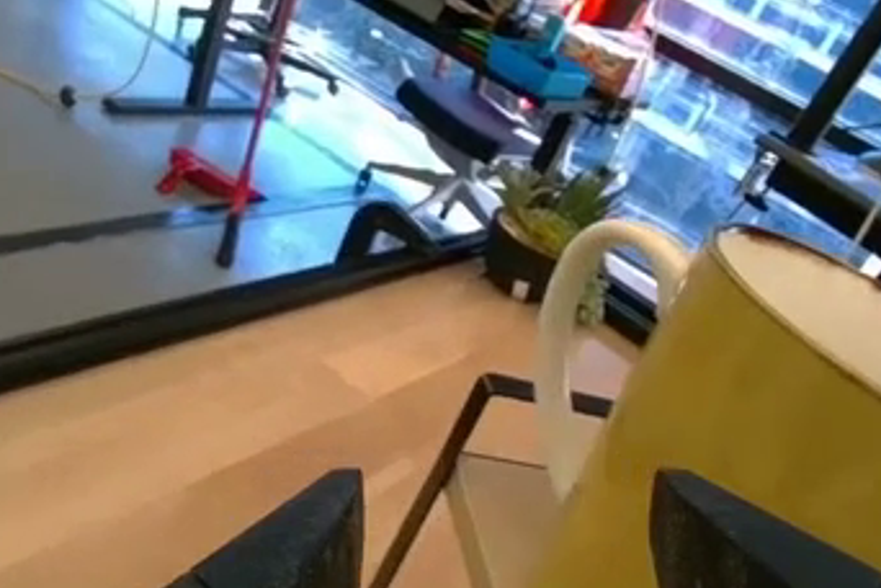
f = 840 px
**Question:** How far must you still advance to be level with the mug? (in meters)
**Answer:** approximately 0.047m

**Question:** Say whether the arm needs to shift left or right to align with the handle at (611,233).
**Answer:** right

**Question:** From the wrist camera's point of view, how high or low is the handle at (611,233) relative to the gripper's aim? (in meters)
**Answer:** up: 0.010m

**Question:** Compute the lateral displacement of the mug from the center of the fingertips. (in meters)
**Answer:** right: 0.061m

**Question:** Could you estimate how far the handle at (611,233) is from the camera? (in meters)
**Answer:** approximately 0.222m

